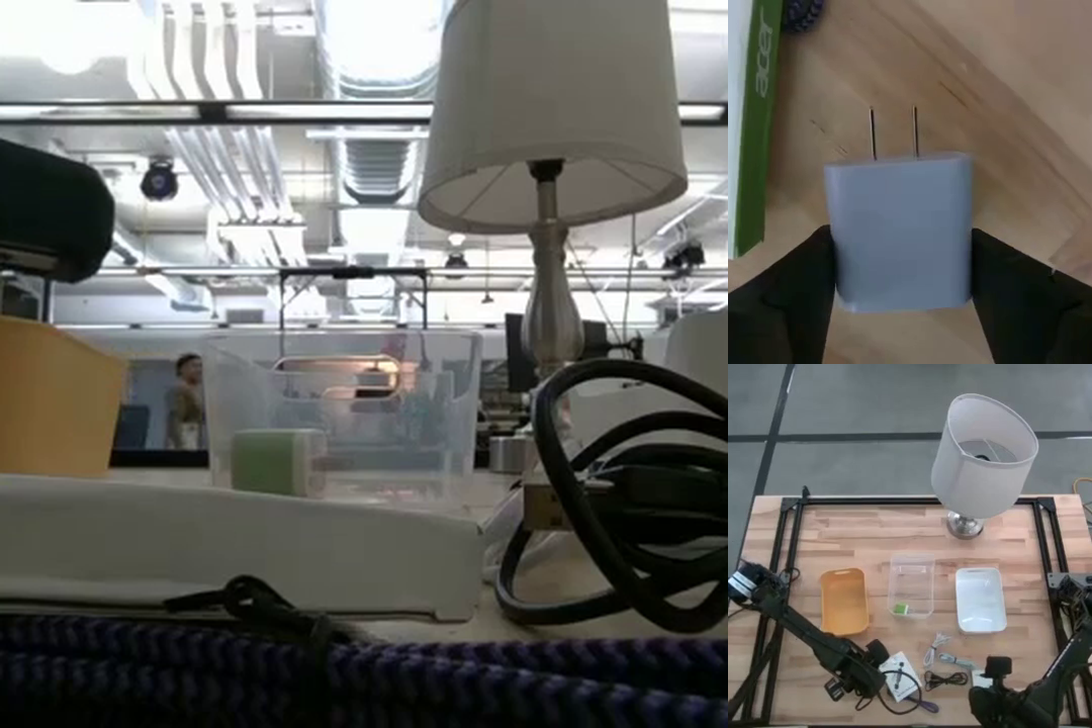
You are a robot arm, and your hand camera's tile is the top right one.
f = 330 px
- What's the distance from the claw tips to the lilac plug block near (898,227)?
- 1.9 centimeters
